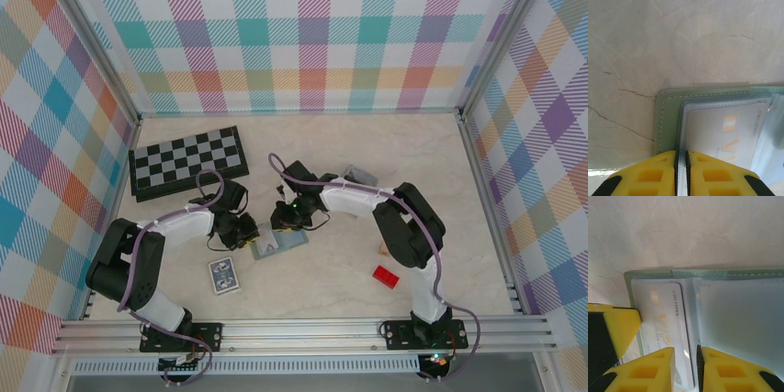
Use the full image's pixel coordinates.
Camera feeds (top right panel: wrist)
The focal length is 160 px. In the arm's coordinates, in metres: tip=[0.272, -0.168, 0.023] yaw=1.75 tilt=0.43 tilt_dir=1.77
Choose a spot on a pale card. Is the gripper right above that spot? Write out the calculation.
Pale card: pixel (724, 131)
Going straight down, the gripper lands at: (681, 157)
Offset right in the image ≈ 0.028 m
Offset up in the image ≈ 0.010 m
Image right, in the arm's axes = (cos(yaw), sin(yaw)) = (cos(1.75), sin(1.75)) = (-0.178, 0.984)
Image up, in the arm's axes = (-sin(yaw), cos(yaw)) = (-0.984, -0.178)
Move = offset right * image right + offset up * image up = 0.028 * (-0.178, 0.984) + 0.010 * (-0.984, -0.178) = (-0.015, 0.026) m
Target = tip + move = (0.272, -0.168) + (-0.015, 0.026) = (0.257, -0.142) m
Length of the move = sqrt((-0.015)^2 + 0.026^2) = 0.030 m
Lined up (within 0.02 m)? 0.030 >= 0.02, so no
